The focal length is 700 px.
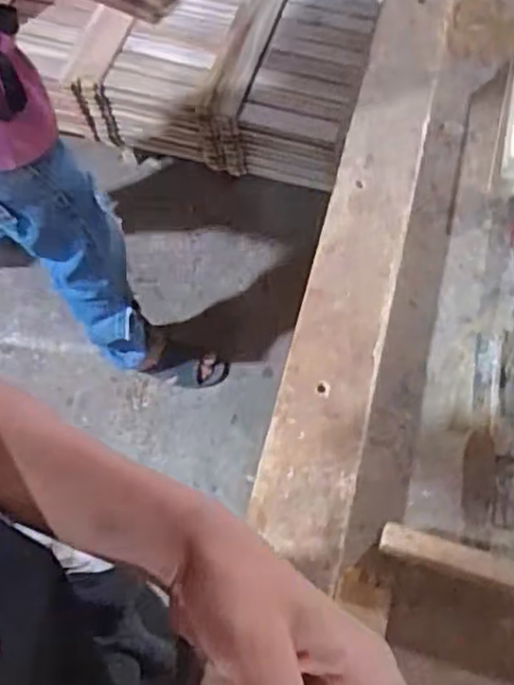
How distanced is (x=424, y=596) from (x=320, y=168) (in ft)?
3.633

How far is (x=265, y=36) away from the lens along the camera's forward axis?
1.573 meters

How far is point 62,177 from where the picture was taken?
982 mm

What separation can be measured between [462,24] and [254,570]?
91.4 cm

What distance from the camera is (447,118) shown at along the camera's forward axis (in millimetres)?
914

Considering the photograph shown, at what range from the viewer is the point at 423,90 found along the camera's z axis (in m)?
0.850

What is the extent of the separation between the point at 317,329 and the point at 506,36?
56.9 cm

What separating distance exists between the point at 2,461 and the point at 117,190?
5.205ft

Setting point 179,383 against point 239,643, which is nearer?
point 239,643

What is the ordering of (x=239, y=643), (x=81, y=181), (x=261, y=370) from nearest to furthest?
(x=239, y=643)
(x=81, y=181)
(x=261, y=370)

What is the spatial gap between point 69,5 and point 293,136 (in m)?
0.646

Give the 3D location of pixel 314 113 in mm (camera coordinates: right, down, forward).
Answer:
(126, -498, 1477)

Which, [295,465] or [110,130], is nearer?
[295,465]

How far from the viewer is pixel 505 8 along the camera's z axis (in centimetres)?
96.9

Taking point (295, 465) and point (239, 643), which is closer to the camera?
point (239, 643)

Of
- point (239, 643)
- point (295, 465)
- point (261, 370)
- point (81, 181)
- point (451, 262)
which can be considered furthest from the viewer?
point (261, 370)

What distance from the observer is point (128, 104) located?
5.129 ft

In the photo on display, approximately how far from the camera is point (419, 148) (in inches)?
32.51

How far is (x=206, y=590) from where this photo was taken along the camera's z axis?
27.8 cm

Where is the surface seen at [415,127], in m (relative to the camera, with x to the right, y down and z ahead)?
(0.196, -0.267, 0.834)

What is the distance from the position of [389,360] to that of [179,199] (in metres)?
1.154

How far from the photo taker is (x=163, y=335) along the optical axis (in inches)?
63.68

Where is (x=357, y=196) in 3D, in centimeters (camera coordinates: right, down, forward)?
(11.6, -16.9, 78.9)
